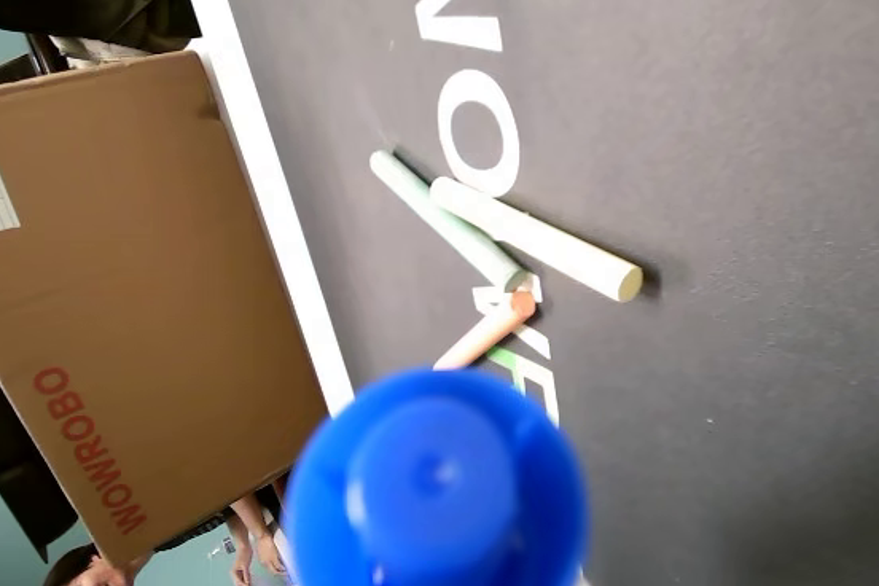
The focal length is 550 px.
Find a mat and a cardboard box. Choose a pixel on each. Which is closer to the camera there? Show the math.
Mat: pixel (796, 139), depth ~ 9.8 cm
Cardboard box: pixel (110, 296), depth ~ 44.1 cm
Compare the depths: 9.8 < 44.1
Answer: mat
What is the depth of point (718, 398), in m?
0.13
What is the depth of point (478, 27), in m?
0.15
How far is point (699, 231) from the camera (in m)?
0.12
